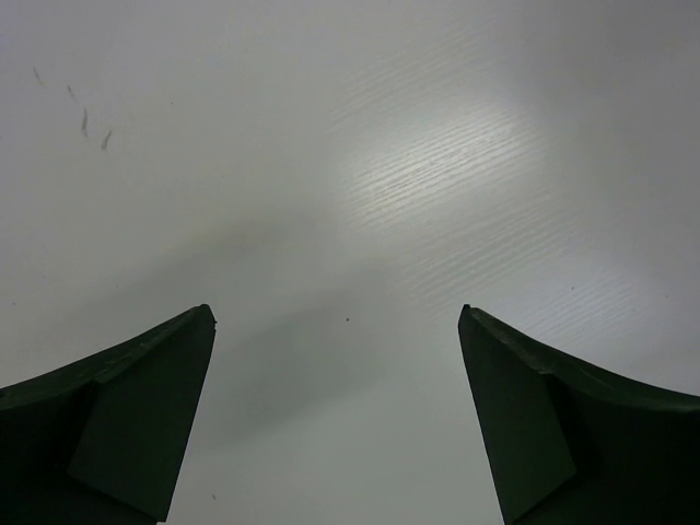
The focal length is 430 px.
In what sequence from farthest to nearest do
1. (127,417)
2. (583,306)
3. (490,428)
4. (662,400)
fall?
(583,306) → (490,428) → (127,417) → (662,400)

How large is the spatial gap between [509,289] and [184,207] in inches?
9.12

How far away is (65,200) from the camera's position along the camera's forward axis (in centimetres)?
28.2

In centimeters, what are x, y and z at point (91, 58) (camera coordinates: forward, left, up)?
(27.3, 16.9, 13.2)

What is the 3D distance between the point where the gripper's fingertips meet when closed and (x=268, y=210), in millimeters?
159

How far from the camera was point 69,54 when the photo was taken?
272mm

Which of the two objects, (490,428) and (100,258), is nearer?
(490,428)

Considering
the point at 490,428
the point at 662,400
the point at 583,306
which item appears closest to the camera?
the point at 662,400

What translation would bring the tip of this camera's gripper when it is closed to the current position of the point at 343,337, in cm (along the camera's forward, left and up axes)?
(15.2, 0.0, -3.4)

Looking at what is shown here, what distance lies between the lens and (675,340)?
1.032ft

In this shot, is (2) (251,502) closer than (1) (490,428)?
No

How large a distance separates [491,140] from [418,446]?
0.736ft

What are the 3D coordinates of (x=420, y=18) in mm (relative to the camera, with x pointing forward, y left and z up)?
(282, -44, 162)

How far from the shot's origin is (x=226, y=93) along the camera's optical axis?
28.0 cm

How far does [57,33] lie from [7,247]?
0.143 metres

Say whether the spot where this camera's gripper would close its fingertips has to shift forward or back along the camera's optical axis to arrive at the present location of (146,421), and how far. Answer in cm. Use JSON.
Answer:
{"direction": "back", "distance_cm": 4.8}

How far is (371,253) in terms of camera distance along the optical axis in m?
0.296

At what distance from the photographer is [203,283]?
29.2 centimetres

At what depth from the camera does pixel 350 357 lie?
30.3 cm

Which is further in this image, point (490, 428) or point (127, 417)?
point (490, 428)

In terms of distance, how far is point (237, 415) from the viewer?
303 millimetres

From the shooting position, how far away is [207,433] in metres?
0.303

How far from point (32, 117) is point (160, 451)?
271mm

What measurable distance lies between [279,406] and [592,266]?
245mm

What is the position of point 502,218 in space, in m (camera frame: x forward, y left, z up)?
(0.299, -0.104, 0.031)

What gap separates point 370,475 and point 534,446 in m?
0.253

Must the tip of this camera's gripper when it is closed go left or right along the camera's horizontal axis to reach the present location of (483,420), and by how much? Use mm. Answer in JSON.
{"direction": "right", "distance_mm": 44}
